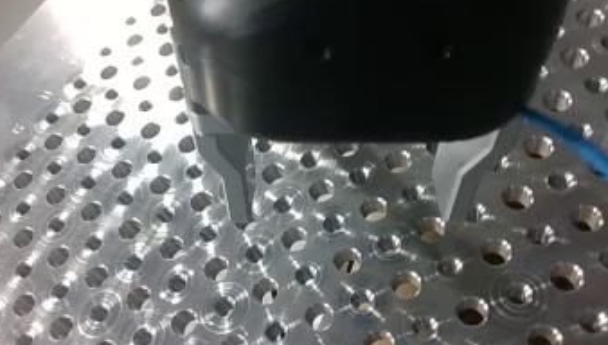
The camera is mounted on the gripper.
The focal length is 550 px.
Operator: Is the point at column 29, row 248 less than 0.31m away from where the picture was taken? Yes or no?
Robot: Yes
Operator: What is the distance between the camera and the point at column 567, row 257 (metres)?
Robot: 0.16m
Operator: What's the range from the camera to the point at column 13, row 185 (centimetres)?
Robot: 23cm
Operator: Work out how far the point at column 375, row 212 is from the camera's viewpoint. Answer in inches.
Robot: 7in
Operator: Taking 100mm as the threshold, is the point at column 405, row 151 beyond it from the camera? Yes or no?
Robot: Yes
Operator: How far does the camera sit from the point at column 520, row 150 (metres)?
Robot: 0.18m
